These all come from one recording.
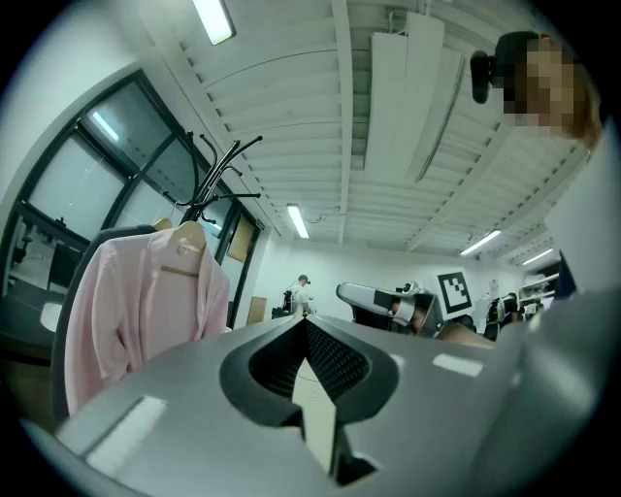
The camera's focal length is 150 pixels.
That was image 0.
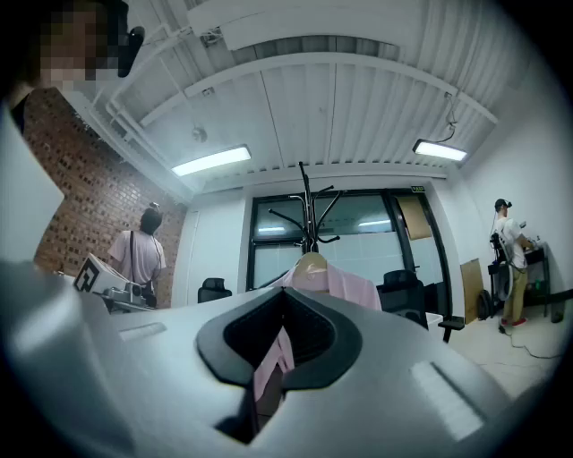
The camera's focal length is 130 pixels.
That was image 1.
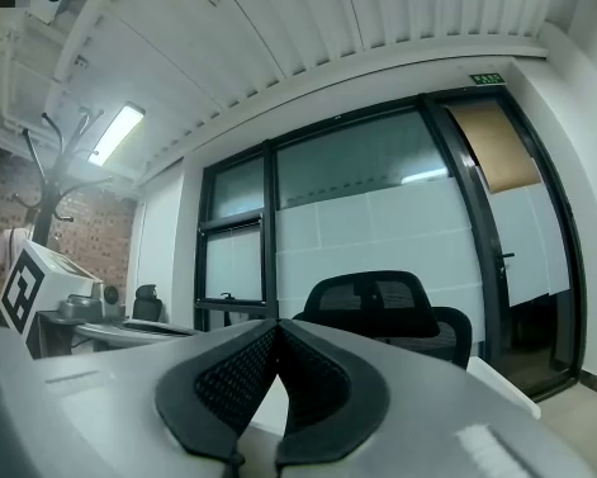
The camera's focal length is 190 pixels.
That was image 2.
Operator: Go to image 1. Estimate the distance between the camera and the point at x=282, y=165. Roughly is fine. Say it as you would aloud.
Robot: two hundred seventeen centimetres
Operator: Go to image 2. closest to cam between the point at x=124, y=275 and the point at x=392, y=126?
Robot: the point at x=392, y=126
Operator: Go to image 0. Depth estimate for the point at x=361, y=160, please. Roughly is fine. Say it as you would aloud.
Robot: one hundred seventy-two centimetres
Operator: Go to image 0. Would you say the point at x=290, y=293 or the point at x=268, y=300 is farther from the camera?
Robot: the point at x=268, y=300
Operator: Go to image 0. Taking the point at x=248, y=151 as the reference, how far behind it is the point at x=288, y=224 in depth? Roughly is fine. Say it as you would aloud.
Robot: one hundred ninety-eight centimetres
